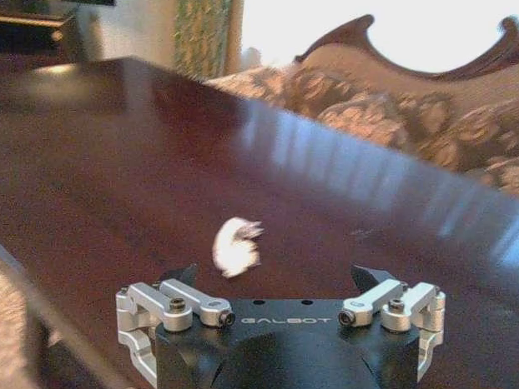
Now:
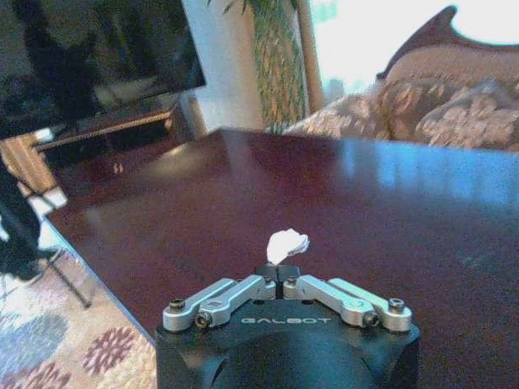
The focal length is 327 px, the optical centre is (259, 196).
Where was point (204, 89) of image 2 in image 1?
[111, 10]
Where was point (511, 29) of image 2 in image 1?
[408, 54]
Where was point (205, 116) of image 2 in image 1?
[107, 42]
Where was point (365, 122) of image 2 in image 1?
[276, 98]
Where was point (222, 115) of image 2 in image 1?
[127, 47]
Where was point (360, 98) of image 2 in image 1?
[277, 73]
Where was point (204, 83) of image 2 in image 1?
[112, 2]
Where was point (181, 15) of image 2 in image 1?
out of view
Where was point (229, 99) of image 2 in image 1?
[138, 32]
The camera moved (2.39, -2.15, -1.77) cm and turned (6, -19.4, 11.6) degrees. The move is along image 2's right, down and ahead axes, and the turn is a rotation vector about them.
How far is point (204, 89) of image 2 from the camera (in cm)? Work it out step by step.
Match in image 1: (111, 10)
Lens distortion: small
Corrected for the turn = (111, 10) rotated by (-6, 19.4, -11.6) degrees = (208, 86)
Shift in x = 208 - 204 = 4 px, too small to triangulate
Estimated depth: about 261.9 cm
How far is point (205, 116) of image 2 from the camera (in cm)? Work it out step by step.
Match in image 1: (107, 42)
Lens distortion: small
Corrected for the turn = (107, 42) rotated by (-6, 19.4, -11.6) degrees = (210, 113)
Shift in x = 210 - 205 = 5 px, too small to triangulate
Estimated depth: about 268.2 cm
